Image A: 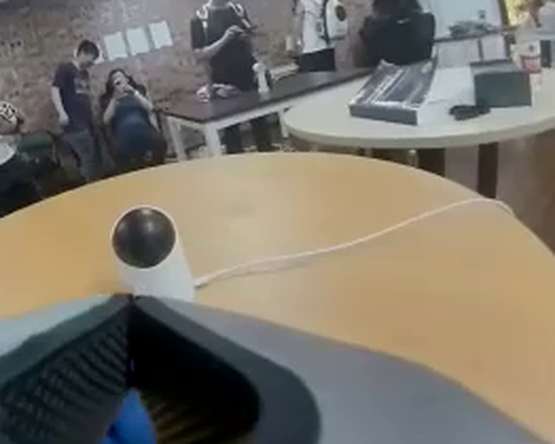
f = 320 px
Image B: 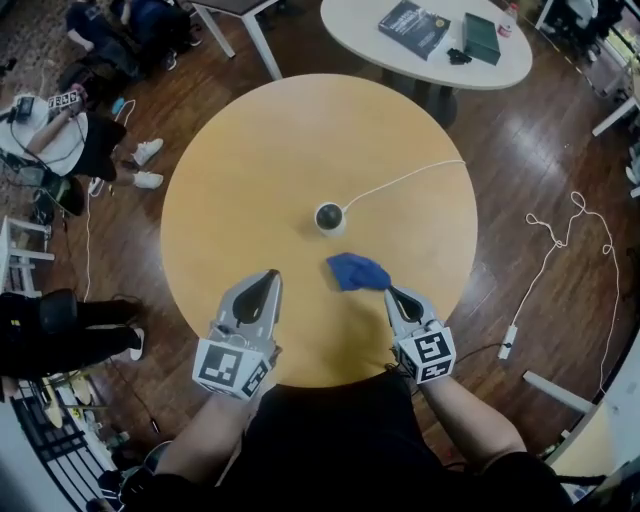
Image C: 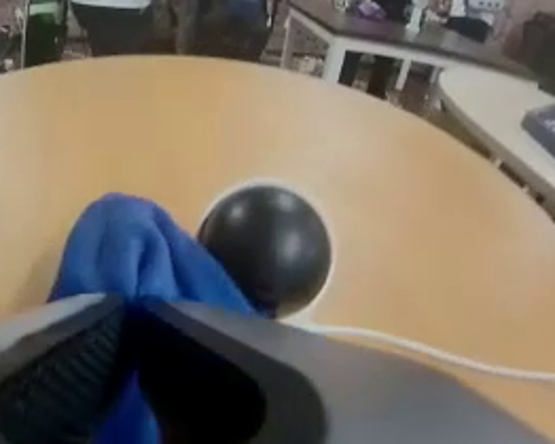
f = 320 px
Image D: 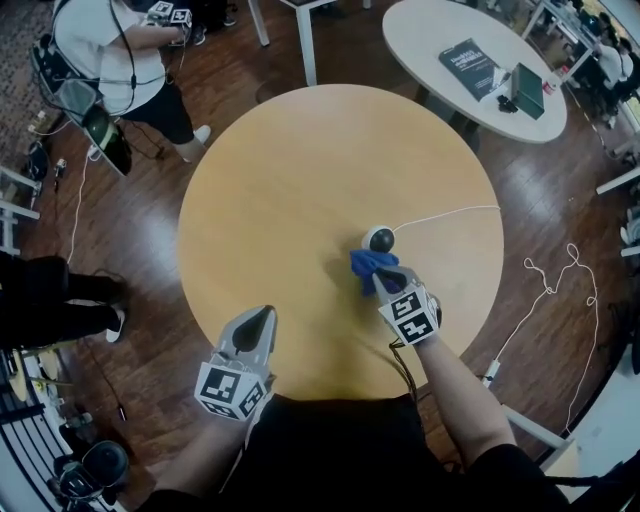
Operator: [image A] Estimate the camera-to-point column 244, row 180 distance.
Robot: Around 25.5 in.
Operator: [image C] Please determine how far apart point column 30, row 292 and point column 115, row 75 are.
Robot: Around 17.2 in.
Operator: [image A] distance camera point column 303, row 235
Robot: Around 18.0 in.
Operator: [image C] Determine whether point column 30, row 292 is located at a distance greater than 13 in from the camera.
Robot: No.
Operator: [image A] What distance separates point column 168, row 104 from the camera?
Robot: Around 127.0 in.
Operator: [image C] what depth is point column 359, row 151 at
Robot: Around 17.5 in.
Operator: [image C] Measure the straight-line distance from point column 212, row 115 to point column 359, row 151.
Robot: Around 8.0 in.
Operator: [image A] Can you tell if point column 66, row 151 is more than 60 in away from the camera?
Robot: Yes.
